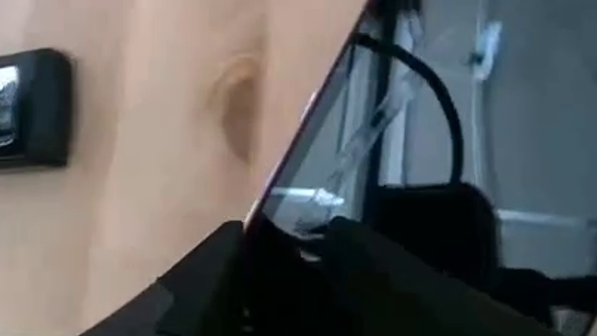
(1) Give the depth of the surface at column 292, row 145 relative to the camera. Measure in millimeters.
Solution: 106
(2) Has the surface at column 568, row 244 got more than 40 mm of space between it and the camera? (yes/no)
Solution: Yes.
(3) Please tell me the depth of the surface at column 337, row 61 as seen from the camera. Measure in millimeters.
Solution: 107
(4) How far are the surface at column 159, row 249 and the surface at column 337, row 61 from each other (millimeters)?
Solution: 60
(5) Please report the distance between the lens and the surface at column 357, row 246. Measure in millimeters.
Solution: 94
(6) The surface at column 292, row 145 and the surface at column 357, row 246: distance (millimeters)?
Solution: 27
